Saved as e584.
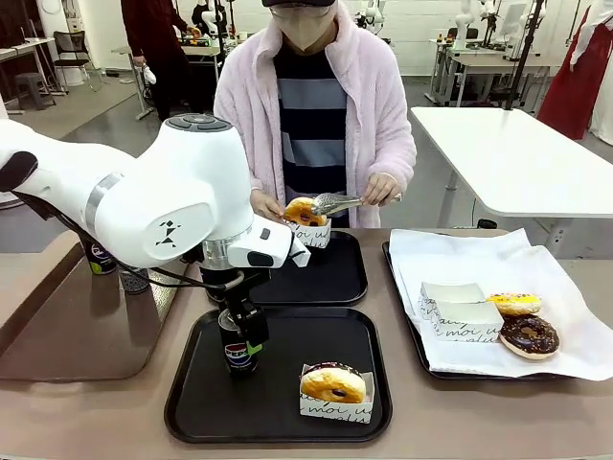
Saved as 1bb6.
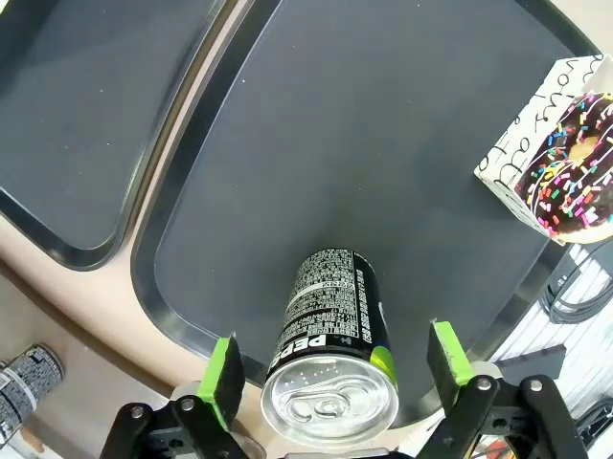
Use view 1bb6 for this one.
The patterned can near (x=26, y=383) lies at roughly 22.5 centimetres from the camera.
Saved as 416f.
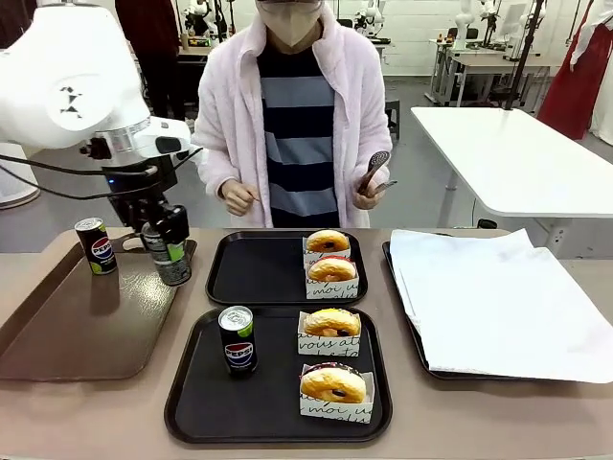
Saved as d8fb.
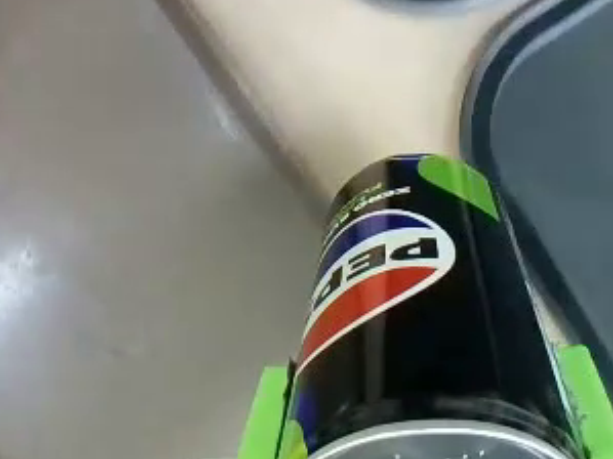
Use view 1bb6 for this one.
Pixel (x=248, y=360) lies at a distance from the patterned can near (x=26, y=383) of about 22.3 centimetres.
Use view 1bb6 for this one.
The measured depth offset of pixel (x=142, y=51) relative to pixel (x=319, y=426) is 7.4 centimetres.
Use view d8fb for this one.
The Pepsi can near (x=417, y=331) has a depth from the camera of 11.7 centimetres.
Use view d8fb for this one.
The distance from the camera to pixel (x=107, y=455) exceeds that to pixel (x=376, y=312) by 26.3 centimetres.
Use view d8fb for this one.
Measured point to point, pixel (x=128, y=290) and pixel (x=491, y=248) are 23.8 centimetres apart.
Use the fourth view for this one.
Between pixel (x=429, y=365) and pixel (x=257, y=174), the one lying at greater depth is pixel (x=257, y=174).
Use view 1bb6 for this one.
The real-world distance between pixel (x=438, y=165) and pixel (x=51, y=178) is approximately 28.3 centimetres.
